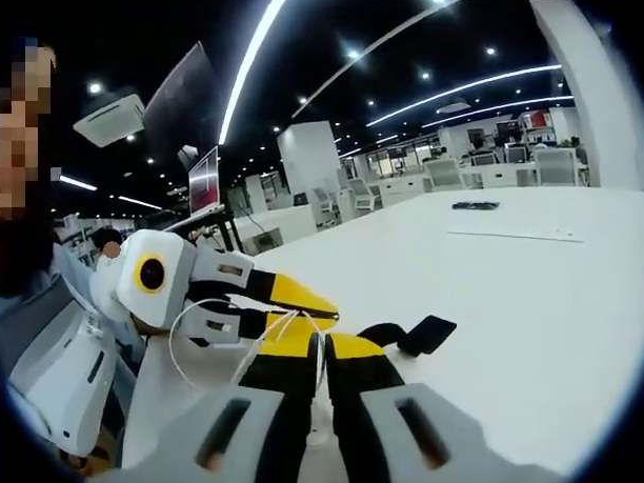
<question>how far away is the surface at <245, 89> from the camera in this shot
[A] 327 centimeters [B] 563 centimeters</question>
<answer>A</answer>
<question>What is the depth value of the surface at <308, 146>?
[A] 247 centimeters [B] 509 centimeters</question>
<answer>B</answer>
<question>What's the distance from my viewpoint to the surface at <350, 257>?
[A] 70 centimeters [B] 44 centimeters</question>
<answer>B</answer>
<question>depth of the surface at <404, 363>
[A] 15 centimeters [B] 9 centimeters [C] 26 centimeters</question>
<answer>A</answer>
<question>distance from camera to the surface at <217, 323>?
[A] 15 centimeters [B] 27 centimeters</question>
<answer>A</answer>
